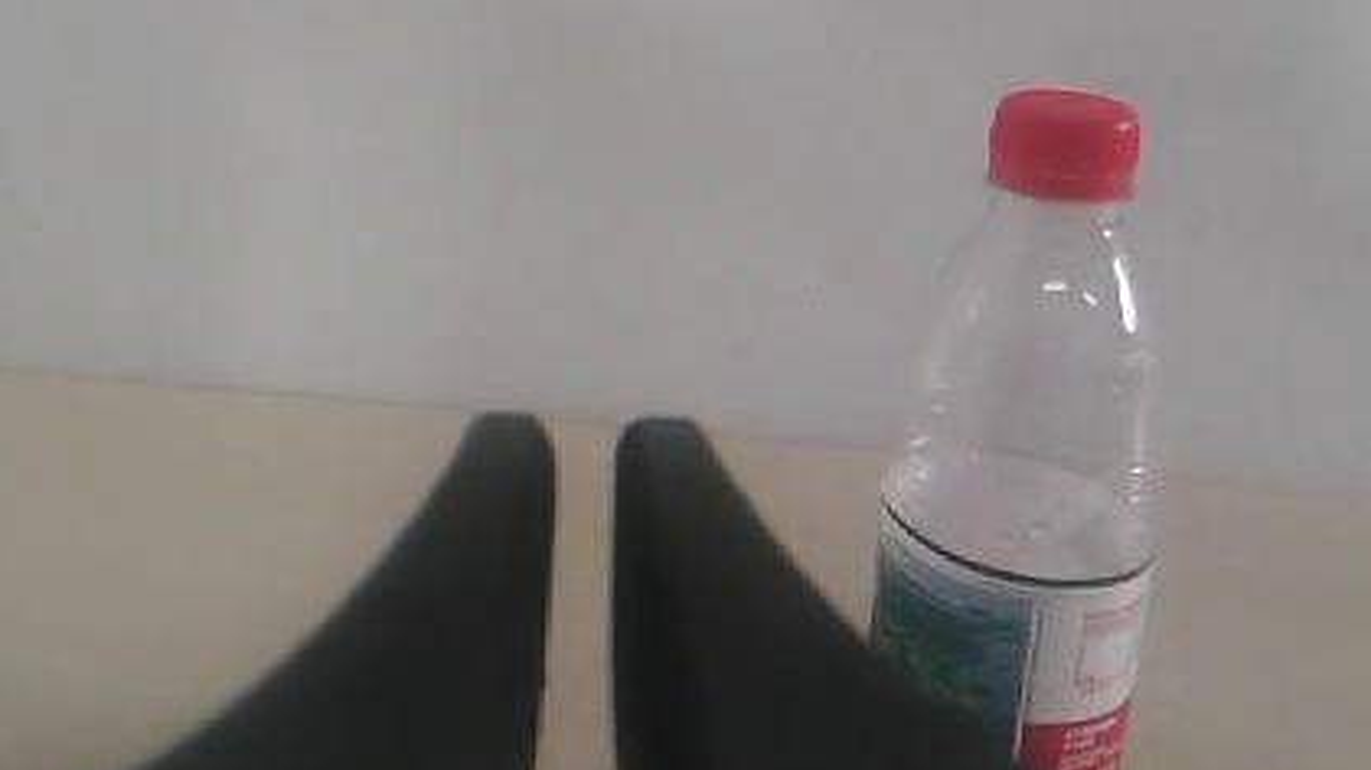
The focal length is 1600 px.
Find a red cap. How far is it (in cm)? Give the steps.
Pixel: (1055, 141)
Opposite edges: (990, 137), (1139, 152)
Span in the image = sqrt((1139 - 990)**2 + (152 - 137)**2) = 150 px
Actual span ~ 3.3 cm
Distance from the camera = focal length * actual span / span in the image = 1600 * 3.3 / 150 = 35.2 cm
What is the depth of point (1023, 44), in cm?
66.4
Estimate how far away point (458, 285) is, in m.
0.71
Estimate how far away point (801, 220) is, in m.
0.69
